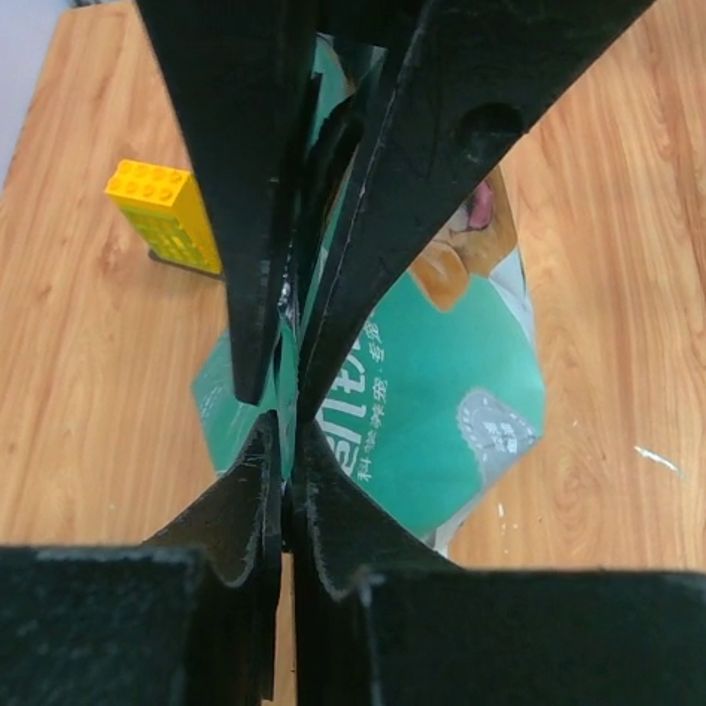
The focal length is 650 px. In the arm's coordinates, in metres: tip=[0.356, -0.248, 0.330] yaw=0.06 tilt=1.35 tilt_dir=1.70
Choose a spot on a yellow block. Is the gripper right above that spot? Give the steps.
Yellow block: at (154, 191)
Going straight down, the gripper lands at: (288, 430)
Error right in the image ≈ -0.165 m
Error up in the image ≈ 0.264 m
Image right, in the arm's axes = (cos(yaw), sin(yaw)) = (cos(0.06), sin(0.06)) = (0.998, 0.060)
Image up, in the arm's axes = (-sin(yaw), cos(yaw)) = (-0.060, 0.998)
Move = error right × image right + error up × image up = -0.165 × (0.998, 0.060) + 0.264 × (-0.060, 0.998) = (-0.181, 0.254) m
Goal = tip + move = (0.356, -0.248) + (-0.181, 0.254) = (0.175, 0.006) m
Distance to move = √((-0.181)² + 0.254²) = 0.312 m
Lined up (within 0.02 m)? 0.312 ≥ 0.02, so no
